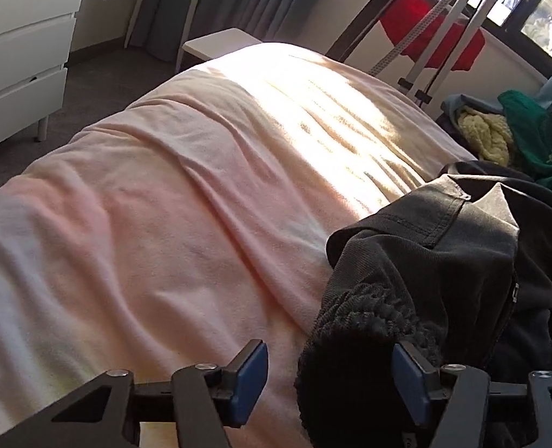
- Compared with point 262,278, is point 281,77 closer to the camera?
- no
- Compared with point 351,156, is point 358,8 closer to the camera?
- no
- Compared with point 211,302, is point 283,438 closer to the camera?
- yes
